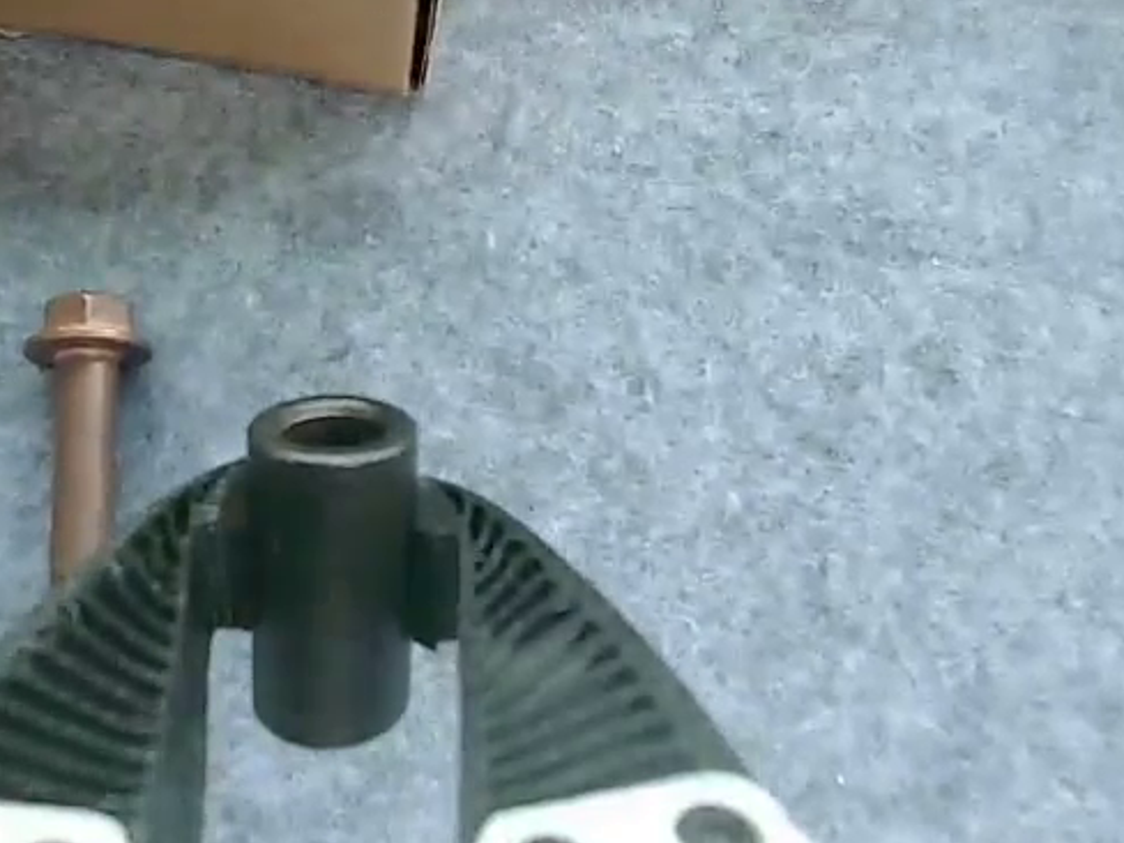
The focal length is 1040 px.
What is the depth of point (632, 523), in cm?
17.6
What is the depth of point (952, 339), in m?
0.195
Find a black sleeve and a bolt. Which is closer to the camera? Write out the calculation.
Black sleeve: pixel (328, 597), depth ≈ 11.3 cm
Bolt: pixel (81, 424), depth ≈ 16.8 cm
Depths: 11.3 < 16.8
Closer: black sleeve
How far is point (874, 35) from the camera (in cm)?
22.2
